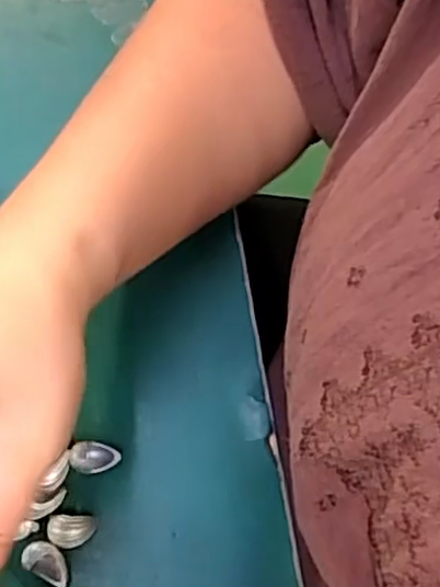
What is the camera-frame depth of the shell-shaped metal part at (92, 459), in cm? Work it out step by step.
Edge pixels: (68, 457), (121, 457)
True span across the line of sight ~ 2.1 cm
Span in the image = 121 - 68 = 53 px
Focal length ~ 710 px
Depth = focal length * true span / span in the image = 710 * 2.1 / 53 = 28.1 cm
